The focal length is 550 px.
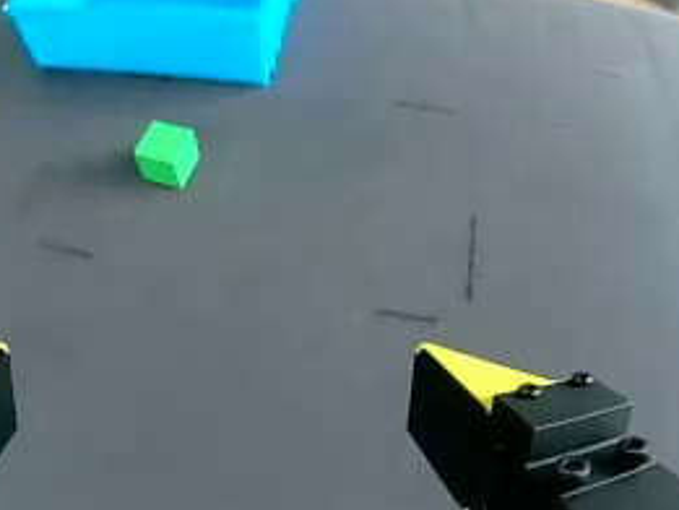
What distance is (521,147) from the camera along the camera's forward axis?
1.240ft

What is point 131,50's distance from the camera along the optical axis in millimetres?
384

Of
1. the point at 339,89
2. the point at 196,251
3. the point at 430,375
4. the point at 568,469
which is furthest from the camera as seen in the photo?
the point at 339,89

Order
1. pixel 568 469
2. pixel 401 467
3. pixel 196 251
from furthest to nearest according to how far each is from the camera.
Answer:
pixel 196 251 > pixel 401 467 > pixel 568 469

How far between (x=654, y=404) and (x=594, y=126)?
0.211 m

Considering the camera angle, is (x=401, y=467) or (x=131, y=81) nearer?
(x=401, y=467)

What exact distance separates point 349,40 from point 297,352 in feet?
0.861

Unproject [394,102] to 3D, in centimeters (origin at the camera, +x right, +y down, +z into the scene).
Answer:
(4.2, -11.1, 39.8)

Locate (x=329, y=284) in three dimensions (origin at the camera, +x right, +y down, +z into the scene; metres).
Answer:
(-0.006, 0.018, 0.329)

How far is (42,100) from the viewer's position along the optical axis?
0.401 meters

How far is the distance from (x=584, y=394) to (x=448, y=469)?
3.2cm

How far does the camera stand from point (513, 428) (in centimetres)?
8.1

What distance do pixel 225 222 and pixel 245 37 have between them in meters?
0.130

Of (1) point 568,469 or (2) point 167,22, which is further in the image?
(2) point 167,22

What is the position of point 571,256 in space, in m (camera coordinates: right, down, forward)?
(0.151, 0.006, 0.337)

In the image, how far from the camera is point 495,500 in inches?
3.30

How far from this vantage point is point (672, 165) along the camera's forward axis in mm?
371

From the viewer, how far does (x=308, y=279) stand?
330mm

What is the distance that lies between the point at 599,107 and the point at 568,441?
38.8cm

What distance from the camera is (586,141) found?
0.381 meters

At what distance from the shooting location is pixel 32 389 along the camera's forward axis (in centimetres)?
28.9

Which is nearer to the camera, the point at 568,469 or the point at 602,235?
the point at 568,469

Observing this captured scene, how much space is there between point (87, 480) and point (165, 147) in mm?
215
